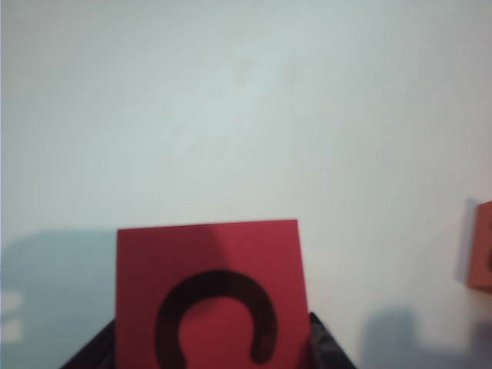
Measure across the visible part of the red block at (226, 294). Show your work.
True span ~ 4.8 cm
Edge pixels: (117, 294), (304, 294)
Span in the image = 304 - 117 = 187 px
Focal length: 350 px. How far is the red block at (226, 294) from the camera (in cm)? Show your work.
Depth = focal length * true span / span in the image = 350 * 4.8 / 187 = 9.0 cm
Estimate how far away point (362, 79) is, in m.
0.219
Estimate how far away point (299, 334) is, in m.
0.090
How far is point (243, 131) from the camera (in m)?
0.200
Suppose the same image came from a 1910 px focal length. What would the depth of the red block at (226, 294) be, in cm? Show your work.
Depth = focal length * true span / span in the image = 1910 * 4.8 / 187 = 49.0 cm
